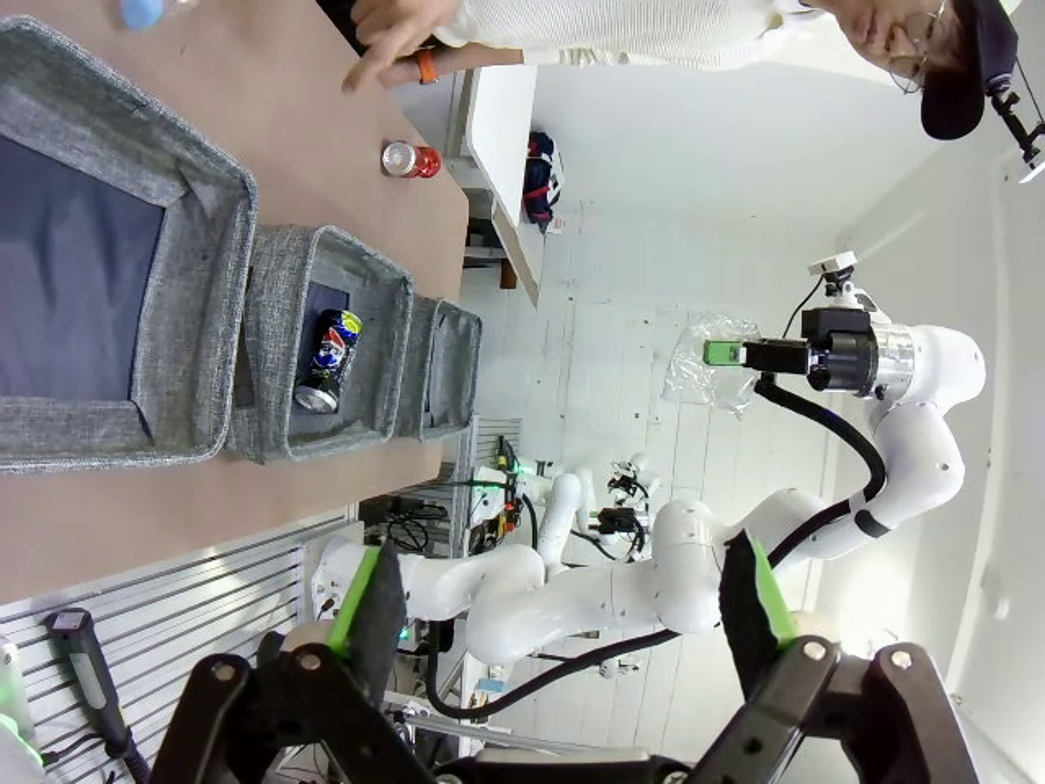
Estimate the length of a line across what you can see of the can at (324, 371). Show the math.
Actual size ~ 12.2 cm
Edge pixels: (312, 412), (343, 310)
Size in pixels = sqrt((343 - 312)**2 + (412 - 310)**2) = 107 px
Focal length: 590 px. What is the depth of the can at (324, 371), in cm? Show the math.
Depth = focal length * actual size / size in pixels = 590 * 12.2 / 107 = 67.3 cm
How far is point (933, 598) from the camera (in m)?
1.935
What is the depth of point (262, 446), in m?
0.500
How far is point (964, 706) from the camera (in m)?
1.540
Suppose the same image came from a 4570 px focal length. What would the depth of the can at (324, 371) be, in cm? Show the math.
Depth = focal length * actual size / size in pixels = 4570 * 12.2 / 107 = 521.1 cm
